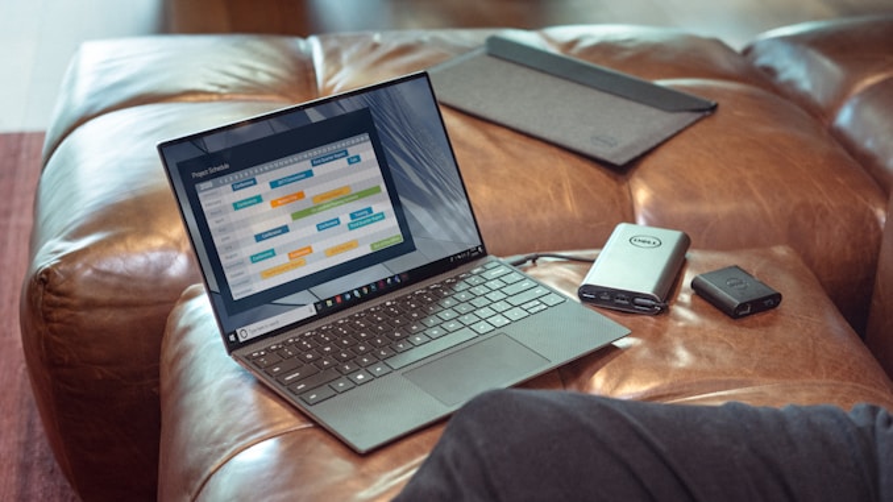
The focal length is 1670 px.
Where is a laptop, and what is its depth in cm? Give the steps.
Pixel: (364, 266)
Edge pixels: (186, 136), (522, 381)
Apparent size = √((522 − 186)² + (381 − 136)²) = 416 px
Real size ≈ 35.7 cm
Depth = focal length × real size / apparent size = 1670 × 35.7 / 416 = 143.3 cm
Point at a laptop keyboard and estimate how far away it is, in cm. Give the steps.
Pixel: (403, 332)
Edge pixels: (269, 374), (540, 285)
Apparent size = √((540 − 269)² + (374 − 285)²) = 285 px
Real size ≈ 24.3 cm
Depth = focal length × real size / apparent size = 1670 × 24.3 / 285 = 142.4 cm
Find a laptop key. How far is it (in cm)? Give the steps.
Pixel: (430, 348)
Edge pixels: (387, 364), (473, 331)
Apparent size = √((473 − 387)² + (364 − 331)²) = 92 px
Real size ≈ 7.7 cm
Depth = focal length × real size / apparent size = 1670 × 7.7 / 92 = 139.8 cm
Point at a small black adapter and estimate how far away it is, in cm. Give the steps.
Pixel: (735, 291)
Edge pixels: (692, 281), (780, 302)
Apparent size = √((780 − 692)² + (302 − 281)²) = 90 px
Real size ≈ 8.0 cm
Depth = focal length × real size / apparent size = 1670 × 8.0 / 90 = 148.4 cm
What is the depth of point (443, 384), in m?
1.364
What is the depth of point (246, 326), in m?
1.409
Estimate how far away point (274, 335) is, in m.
1.418
